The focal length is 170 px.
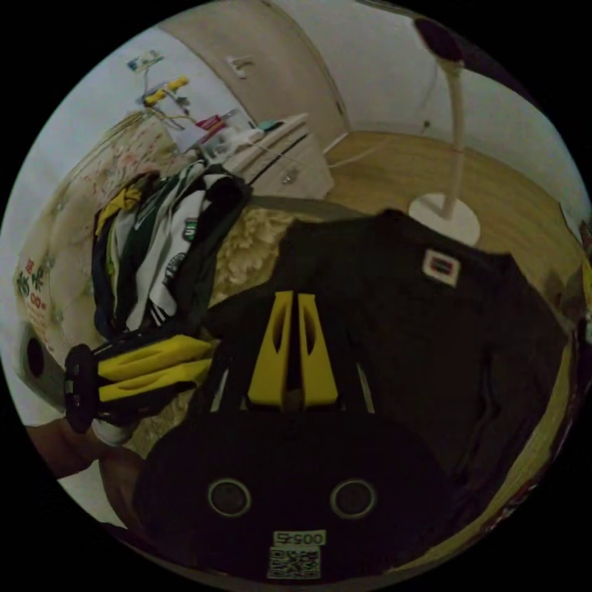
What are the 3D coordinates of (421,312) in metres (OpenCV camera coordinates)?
(0.134, 0.013, 0.158)

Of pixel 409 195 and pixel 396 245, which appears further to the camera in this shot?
pixel 409 195

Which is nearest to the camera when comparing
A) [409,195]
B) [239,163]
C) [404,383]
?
[404,383]

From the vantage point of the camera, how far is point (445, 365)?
0.127 metres

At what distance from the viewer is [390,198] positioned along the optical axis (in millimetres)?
759

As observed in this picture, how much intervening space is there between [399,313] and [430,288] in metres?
0.048

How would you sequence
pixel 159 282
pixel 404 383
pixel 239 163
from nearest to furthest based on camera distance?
pixel 404 383 < pixel 159 282 < pixel 239 163

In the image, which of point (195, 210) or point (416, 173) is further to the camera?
point (416, 173)

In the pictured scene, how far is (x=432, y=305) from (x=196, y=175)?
1.882 feet

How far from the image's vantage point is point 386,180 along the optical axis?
0.808 metres

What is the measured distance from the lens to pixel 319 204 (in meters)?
0.279

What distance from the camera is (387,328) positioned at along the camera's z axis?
0.552 ft

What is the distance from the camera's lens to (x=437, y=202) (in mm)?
590

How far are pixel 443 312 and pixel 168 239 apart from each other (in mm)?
505

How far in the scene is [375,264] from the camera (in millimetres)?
190

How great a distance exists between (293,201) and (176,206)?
11.74 inches

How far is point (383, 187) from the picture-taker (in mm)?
803

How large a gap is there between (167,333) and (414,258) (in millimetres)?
456

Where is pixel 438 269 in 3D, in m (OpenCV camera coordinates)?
(0.162, -0.035, 0.158)

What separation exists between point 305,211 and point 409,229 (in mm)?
181

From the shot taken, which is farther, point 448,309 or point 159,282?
point 159,282

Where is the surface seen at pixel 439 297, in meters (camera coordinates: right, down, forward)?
(0.156, -0.003, 0.151)

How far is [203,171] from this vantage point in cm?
36.8
